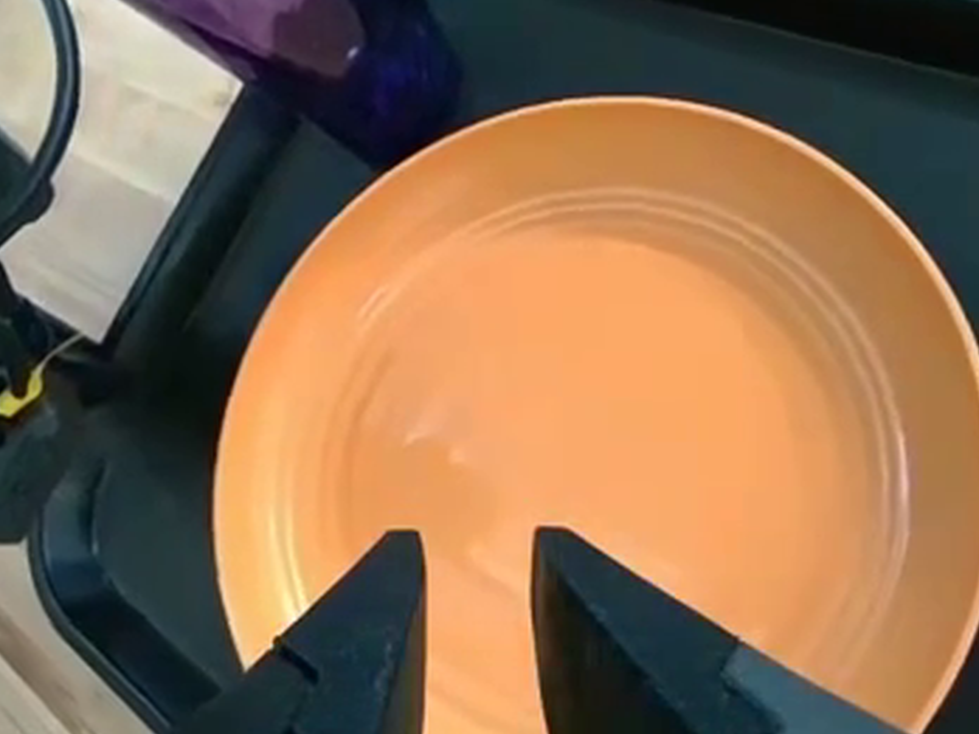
How far are the gripper fingertips from the plate seen at (611, 465)?
[A] 212 millimetres [B] 444 millimetres
-> A
